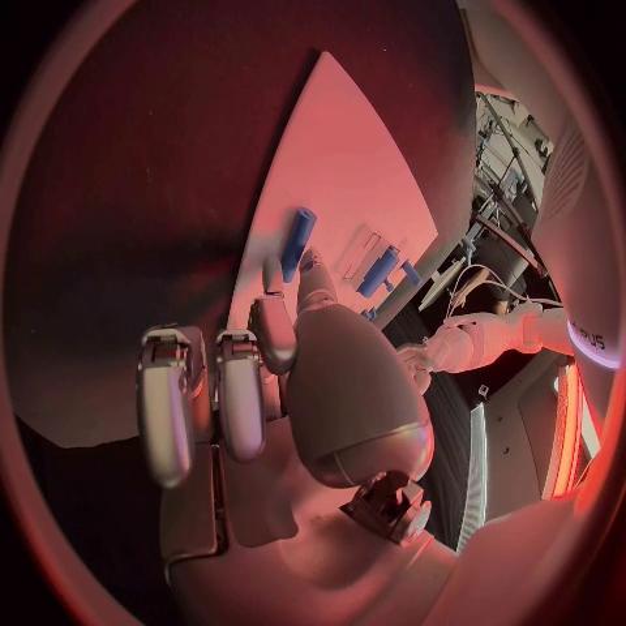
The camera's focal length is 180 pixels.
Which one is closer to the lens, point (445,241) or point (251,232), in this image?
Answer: Point (251,232)
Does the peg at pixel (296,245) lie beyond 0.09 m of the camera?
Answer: Yes
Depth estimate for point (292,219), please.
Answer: 0.117 m
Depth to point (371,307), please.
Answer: 0.372 m
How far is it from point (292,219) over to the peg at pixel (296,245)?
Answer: 0.015 m
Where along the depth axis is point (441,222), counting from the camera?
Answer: 0.290 m
